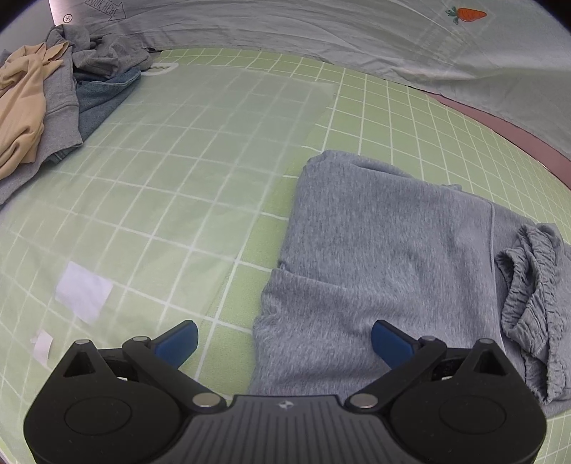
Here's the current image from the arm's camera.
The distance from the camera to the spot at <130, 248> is 7.5 inches.
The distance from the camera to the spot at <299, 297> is 6.4 inches.
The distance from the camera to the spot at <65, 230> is 7.6 inches.
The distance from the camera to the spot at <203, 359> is 6.3 inches.
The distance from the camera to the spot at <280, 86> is 12.6 inches.
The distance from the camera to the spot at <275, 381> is 5.2 inches.
